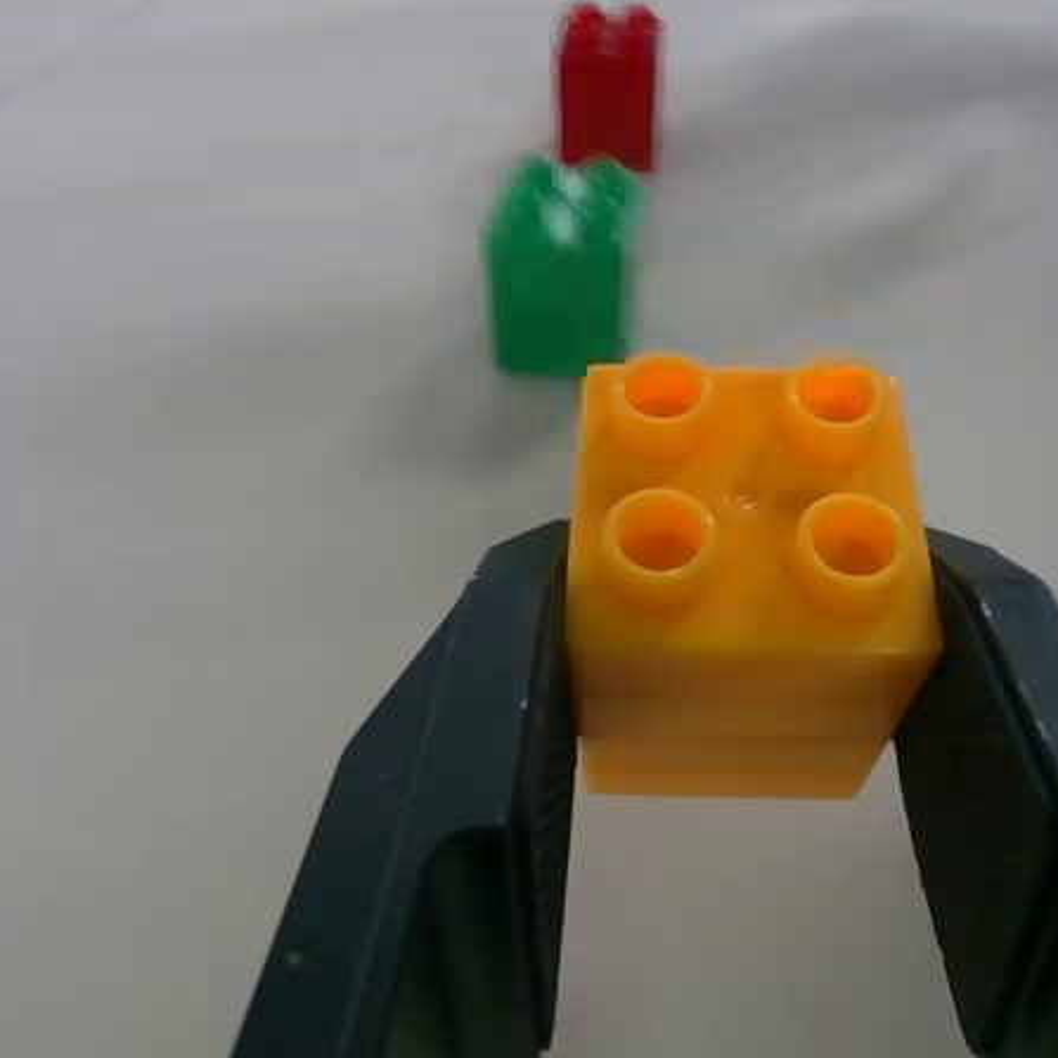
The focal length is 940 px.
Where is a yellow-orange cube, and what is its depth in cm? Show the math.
Pixel: (751, 576)
Edges: (569, 575), (931, 575)
Apparent size = 931 − 569 = 362 px
Actual size ≈ 3.2 cm
Depth = focal length × actual size / apparent size = 940 × 3.2 / 362 = 8.3 cm
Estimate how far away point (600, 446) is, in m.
0.090
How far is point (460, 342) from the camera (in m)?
0.226
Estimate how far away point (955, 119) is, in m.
0.319
